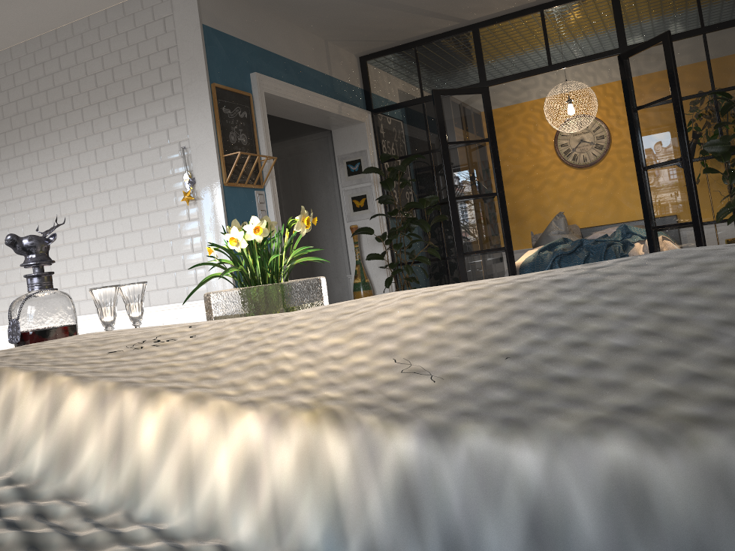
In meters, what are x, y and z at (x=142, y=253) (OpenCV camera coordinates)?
(-1.75, -0.17, 5.14)

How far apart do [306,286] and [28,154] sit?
5.02 metres

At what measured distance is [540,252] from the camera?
7.23m

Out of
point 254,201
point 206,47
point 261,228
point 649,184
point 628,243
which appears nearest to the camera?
point 261,228

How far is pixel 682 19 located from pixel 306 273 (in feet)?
15.7

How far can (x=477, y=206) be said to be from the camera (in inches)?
260

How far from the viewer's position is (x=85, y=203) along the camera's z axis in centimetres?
537

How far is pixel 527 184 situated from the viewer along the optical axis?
9.23m

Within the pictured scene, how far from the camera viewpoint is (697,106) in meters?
5.91

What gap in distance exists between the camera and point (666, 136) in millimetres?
5788

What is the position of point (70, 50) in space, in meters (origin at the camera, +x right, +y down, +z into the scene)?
(-2.44, -1.85, 5.33)

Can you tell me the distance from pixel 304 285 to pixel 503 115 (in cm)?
832

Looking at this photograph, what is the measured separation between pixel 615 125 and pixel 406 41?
3.36 m

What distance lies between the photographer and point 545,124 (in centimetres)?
906

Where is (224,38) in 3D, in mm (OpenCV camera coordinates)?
(-1109, -1837, 5035)

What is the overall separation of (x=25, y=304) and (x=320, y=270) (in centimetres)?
636

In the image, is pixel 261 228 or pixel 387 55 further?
pixel 387 55

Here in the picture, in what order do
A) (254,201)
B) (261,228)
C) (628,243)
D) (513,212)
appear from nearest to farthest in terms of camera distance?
(261,228) → (254,201) → (628,243) → (513,212)

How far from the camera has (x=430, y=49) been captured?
6930 millimetres

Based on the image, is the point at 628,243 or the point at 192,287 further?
the point at 628,243

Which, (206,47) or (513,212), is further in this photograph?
(513,212)

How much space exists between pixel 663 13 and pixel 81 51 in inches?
202

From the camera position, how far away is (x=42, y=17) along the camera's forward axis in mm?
5156
